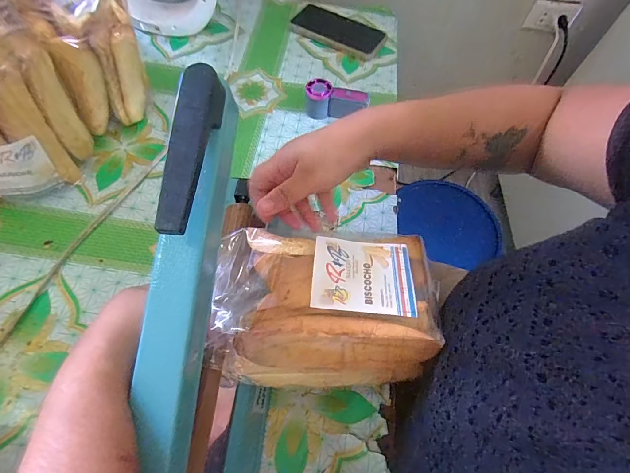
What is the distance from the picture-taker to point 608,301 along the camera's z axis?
7.20 inches

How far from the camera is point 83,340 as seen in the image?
0.701 ft

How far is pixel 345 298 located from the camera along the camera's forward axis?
0.26 meters

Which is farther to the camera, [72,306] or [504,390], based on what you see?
[72,306]

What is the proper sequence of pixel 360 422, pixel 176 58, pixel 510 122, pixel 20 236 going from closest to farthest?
pixel 510 122, pixel 360 422, pixel 20 236, pixel 176 58

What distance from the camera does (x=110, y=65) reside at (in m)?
0.43

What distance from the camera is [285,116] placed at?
546mm

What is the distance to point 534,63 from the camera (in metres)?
1.03

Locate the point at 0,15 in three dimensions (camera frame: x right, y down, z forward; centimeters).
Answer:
(-32.6, -22.9, 37.8)

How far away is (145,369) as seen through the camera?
0.666 feet

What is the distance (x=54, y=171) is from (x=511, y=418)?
0.51m

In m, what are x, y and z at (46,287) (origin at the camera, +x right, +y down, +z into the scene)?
(-0.298, 0.057, 0.400)

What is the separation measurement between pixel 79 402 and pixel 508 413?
0.717 feet

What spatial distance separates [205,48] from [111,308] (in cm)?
51.3

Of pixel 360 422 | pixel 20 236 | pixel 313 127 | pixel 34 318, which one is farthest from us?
pixel 313 127

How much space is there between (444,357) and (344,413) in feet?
0.49

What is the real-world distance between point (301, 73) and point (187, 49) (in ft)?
0.65

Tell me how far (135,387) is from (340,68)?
56.3cm

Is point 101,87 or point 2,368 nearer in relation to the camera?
point 2,368

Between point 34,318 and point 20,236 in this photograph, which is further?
point 20,236

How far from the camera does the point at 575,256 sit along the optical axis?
0.674 ft

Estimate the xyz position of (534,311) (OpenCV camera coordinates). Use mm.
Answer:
(131, 45, 209)

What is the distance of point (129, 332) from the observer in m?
0.22
